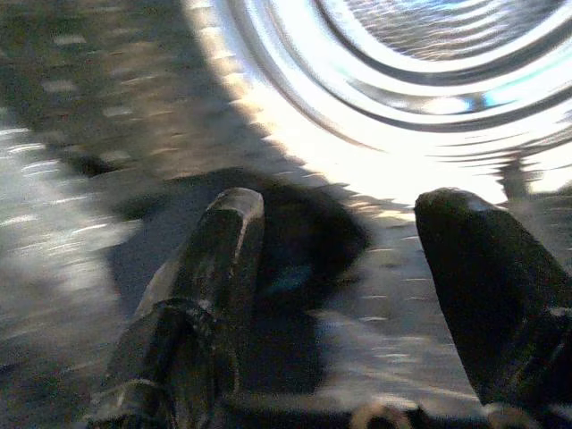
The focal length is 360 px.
Could you check if pixel (241, 216) is closer to the camera than 4 centimetres? True or false?
false
quick check: pixel (467, 280) or pixel (326, 95) closer to cam?
pixel (467, 280)
what depth is pixel (332, 41) at
Measure in centimetres. Round it. Say it as you would aloud.
forty-seven centimetres
Quick one: depth of pixel (247, 223) (centimetres)? Round it. Say it as you would aloud.
seven centimetres
Please compute the straight-line distance between pixel (467, 280) and pixel (241, 216). Measure in centimetres. Round it. Say it as you would aloud.
five centimetres
Depth of pixel (404, 21) from the viewer (centimetres)? Round it. Say it as you would aloud.
forty-four centimetres
